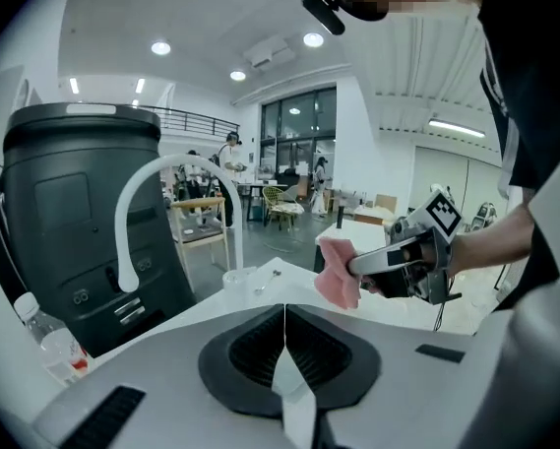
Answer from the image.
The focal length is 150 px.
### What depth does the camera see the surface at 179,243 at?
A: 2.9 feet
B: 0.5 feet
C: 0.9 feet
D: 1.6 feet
A

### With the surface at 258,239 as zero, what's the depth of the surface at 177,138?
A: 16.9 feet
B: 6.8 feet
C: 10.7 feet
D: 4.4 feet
B

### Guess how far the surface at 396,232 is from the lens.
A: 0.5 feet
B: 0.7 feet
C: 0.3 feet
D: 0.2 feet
B

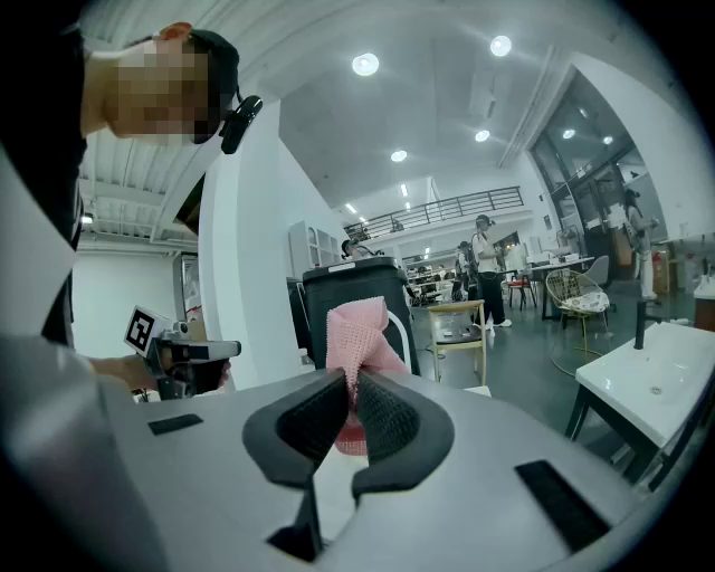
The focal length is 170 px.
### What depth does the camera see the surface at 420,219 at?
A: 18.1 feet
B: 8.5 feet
A

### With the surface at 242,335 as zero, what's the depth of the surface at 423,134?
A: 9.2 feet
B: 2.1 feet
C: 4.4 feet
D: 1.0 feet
A

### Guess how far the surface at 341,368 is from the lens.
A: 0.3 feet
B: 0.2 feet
A

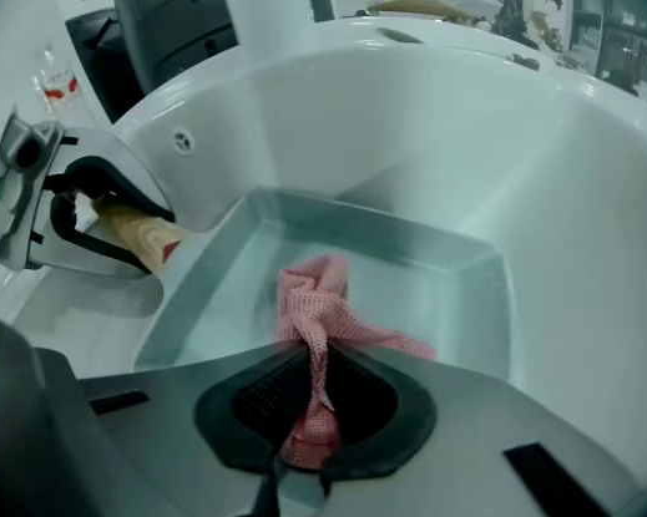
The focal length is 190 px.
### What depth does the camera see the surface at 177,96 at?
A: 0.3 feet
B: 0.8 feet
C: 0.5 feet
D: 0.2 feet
A

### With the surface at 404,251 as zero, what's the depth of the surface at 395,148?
-0.1 feet

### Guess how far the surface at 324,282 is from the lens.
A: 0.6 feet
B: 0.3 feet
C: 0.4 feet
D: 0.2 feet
C

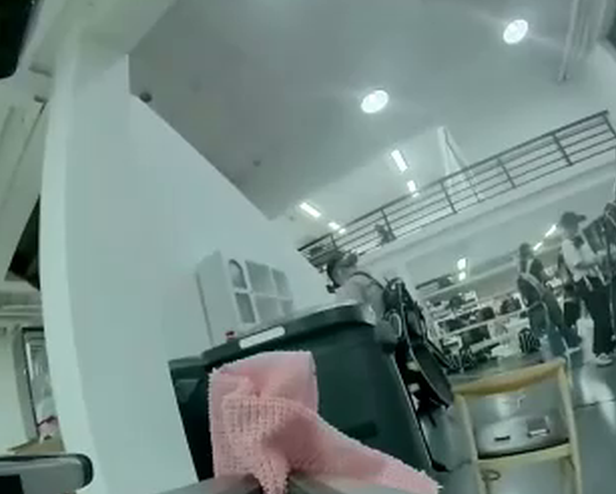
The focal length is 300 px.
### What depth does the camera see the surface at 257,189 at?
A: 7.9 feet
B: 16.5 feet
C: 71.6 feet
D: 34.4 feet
B

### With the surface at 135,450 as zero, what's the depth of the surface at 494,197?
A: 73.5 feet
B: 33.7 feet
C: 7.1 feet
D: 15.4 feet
D

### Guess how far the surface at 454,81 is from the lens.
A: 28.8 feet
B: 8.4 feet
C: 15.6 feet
C

